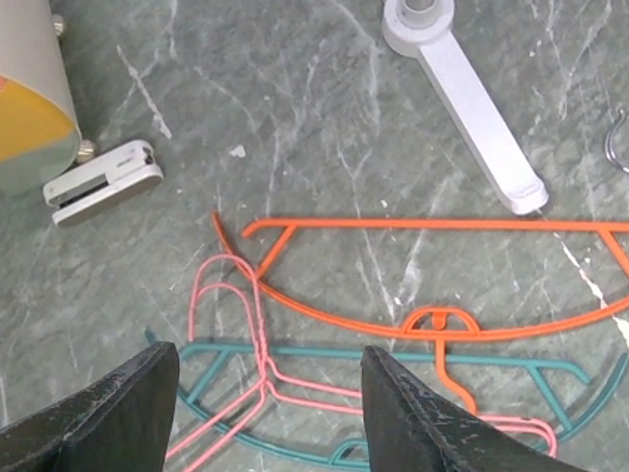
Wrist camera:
depth reading for the point at (160, 63): 54 cm.
the point at (88, 129) depth value: 54 cm.
depth of the point at (125, 143): 53 cm.
distance camera to the point at (512, 21): 51 cm.
the point at (125, 143)–the point at (88, 129) distance: 4 cm.
viewer distance to the point at (420, 0): 46 cm.
sensor-to-point at (14, 276) distance: 53 cm.
